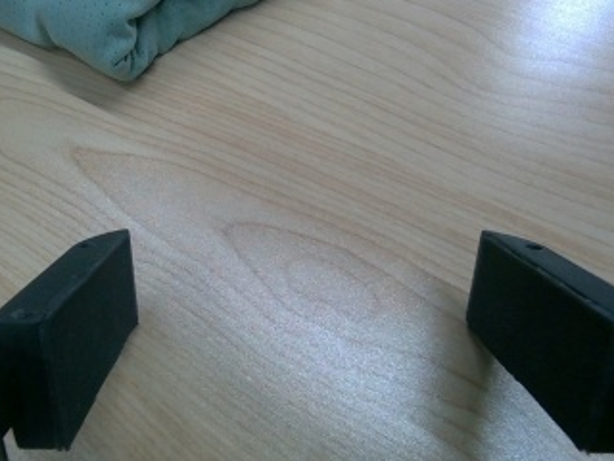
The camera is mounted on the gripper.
Q: From where this photo was taken, how far away is the surface at <56, 287> (centimeters)? Leave out the unit.
A: 6.3
Q: What's the range from the camera to the surface at <296, 283> (centimeters)? Leave out the unit.
A: 10.7
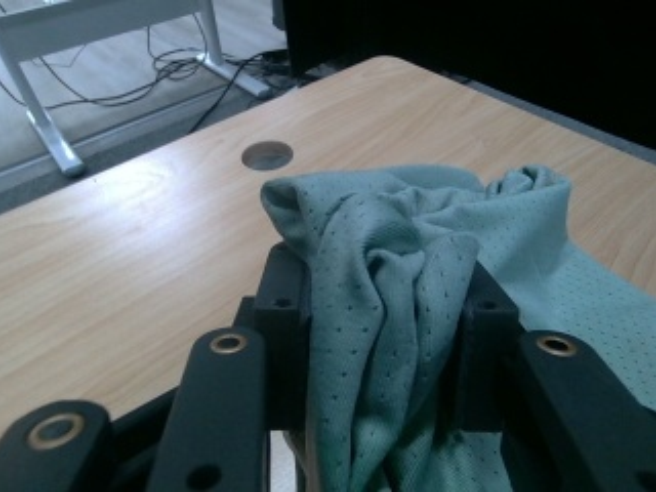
Q: From where this photo was taken, how far away is the surface at <109, 66> (centimeters)? Leave out the unit.
A: 206.7
Q: What's the range from the camera to the surface at <585, 214> (centimeters)? Leave out the unit.
A: 35.6
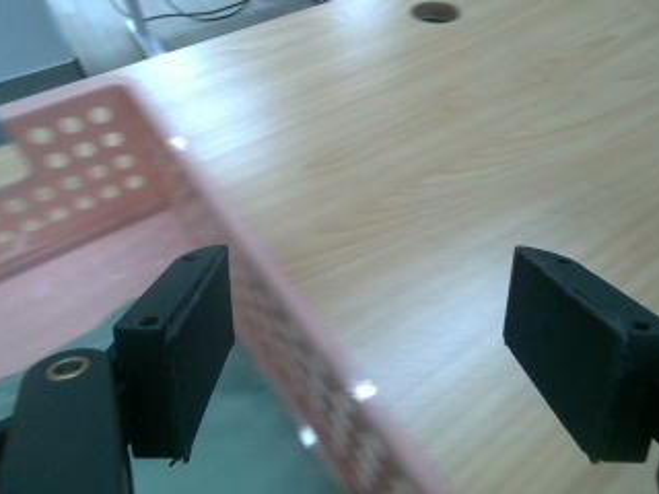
Q: From where this photo was taken, how far away is the surface at <540, 157> (centimeters)? Leave out the unit.
A: 30.5
Q: What's the range from the camera to the surface at <196, 283> (centimeters)? Leave out the unit.
A: 8.5
